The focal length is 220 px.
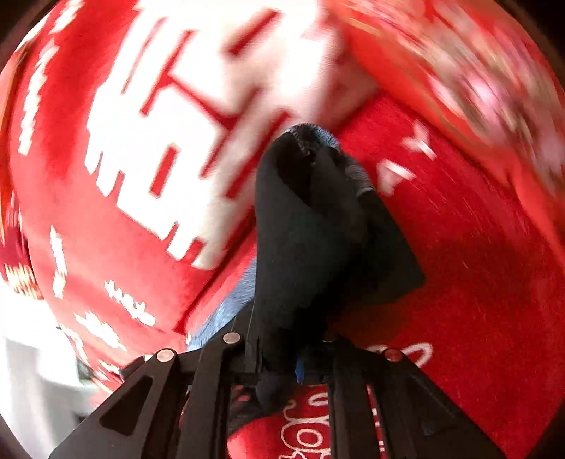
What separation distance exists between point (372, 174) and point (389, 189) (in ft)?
0.084

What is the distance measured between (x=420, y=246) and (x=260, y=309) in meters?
0.122

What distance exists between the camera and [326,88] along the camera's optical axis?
186mm

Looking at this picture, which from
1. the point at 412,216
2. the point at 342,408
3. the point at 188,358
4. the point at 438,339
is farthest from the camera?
the point at 412,216

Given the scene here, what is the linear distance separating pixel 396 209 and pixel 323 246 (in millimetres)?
110

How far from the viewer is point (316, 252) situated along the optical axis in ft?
0.265

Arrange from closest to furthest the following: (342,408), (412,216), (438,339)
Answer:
1. (342,408)
2. (438,339)
3. (412,216)

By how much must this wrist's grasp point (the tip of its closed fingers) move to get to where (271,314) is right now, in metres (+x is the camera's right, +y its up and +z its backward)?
(-0.005, 0.006, 0.046)

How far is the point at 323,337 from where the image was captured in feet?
0.272

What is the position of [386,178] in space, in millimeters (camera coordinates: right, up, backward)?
(94, 53, -169)

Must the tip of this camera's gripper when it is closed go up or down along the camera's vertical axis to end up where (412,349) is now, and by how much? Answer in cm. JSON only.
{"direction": "down", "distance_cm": 4.1}

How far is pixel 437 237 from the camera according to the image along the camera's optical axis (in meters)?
0.123

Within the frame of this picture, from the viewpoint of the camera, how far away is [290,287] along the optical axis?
8.3 centimetres

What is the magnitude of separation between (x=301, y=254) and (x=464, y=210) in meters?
0.128

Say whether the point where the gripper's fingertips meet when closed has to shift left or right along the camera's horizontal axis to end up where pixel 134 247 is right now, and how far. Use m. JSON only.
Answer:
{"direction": "left", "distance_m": 0.229}

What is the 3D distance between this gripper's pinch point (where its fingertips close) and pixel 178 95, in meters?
0.220

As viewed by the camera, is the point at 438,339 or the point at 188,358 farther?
the point at 438,339

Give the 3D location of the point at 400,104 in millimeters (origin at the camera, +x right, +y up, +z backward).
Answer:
(127, 140, -167)

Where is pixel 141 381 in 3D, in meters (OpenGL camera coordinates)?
(-0.046, -0.048, -0.048)

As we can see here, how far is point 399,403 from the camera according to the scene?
0.042 meters

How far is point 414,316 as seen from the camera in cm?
12.1

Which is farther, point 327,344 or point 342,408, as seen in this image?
point 327,344

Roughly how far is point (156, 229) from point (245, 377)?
26.3 cm

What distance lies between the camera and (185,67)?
15.3 cm

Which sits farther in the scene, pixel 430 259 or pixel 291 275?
pixel 430 259

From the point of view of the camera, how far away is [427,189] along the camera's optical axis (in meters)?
0.137

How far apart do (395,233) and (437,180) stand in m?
0.060
